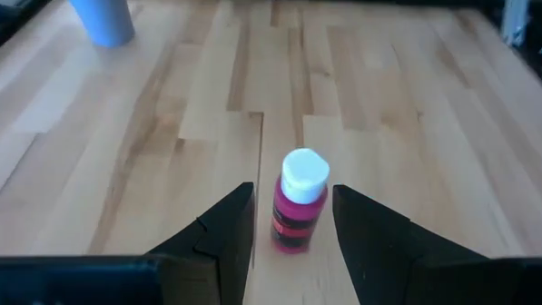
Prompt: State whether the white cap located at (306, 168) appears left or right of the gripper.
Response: right

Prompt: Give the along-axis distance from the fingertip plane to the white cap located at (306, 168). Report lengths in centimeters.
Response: 5.6 centimeters

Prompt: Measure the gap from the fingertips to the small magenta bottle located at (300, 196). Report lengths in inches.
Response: 2.5 inches

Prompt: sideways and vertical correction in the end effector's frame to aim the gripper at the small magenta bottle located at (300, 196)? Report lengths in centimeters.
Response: 0.8 centimeters right / 3.1 centimeters down

